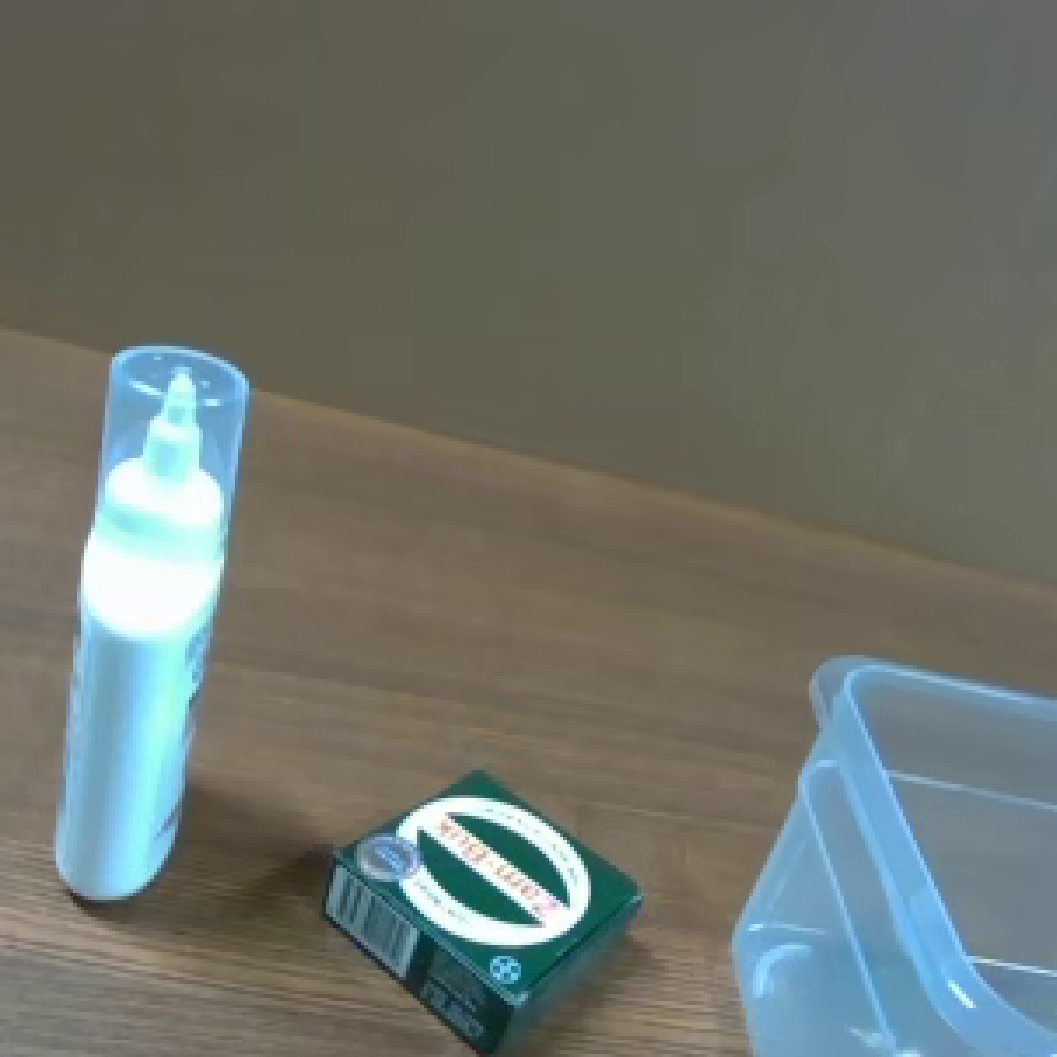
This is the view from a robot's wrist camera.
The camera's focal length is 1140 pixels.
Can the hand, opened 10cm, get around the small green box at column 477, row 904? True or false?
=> True.
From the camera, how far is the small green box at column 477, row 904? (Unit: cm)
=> Around 29.7cm.
